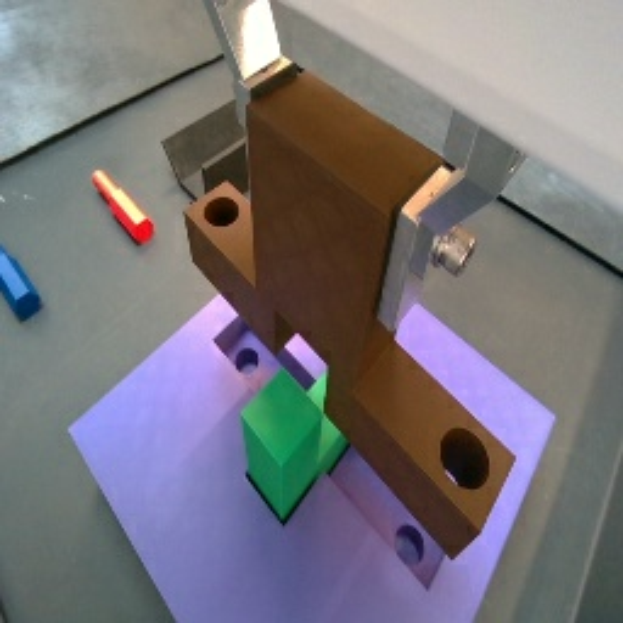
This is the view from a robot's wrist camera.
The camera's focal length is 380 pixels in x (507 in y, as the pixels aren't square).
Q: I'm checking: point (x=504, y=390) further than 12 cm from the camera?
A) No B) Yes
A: B
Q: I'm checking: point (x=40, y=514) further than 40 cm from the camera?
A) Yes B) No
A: B
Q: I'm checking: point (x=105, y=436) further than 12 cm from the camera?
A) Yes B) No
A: A
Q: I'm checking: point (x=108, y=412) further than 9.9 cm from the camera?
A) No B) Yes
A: B
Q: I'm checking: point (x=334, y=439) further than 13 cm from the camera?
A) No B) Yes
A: B
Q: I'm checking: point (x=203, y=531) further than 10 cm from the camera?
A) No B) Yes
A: B
